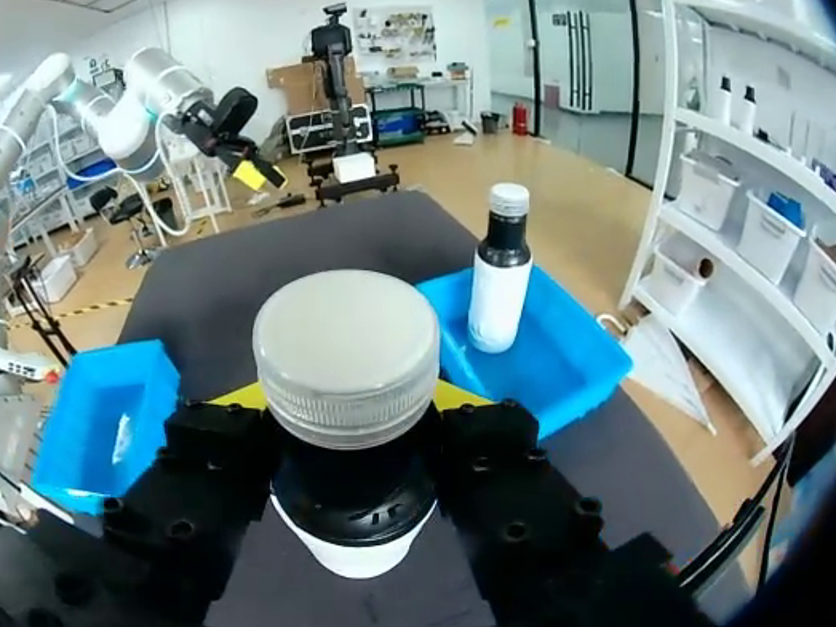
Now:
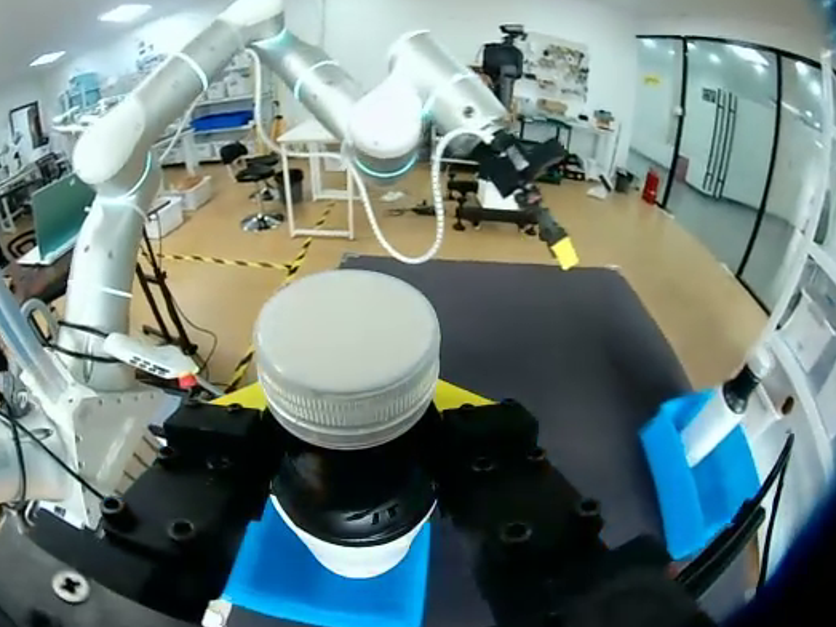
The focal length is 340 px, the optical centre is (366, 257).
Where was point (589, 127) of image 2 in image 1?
[444, 81]
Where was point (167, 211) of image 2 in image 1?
[59, 272]
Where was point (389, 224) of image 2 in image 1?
[256, 224]
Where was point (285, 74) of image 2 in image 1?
[76, 117]
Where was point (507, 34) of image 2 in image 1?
[331, 15]
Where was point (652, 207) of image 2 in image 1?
[525, 138]
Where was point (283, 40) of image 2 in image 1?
[74, 89]
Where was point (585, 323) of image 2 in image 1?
[365, 242]
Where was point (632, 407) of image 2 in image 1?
hidden
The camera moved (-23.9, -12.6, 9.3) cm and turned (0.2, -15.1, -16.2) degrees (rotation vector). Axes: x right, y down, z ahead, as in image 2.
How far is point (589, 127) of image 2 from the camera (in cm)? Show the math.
Match in image 1: (444, 81)
Lens distortion: too large to triangulate
Depth: about 349.7 cm
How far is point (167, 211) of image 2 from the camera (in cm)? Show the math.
Match in image 1: (59, 272)
Lens distortion: too large to triangulate
Depth: about 243.0 cm
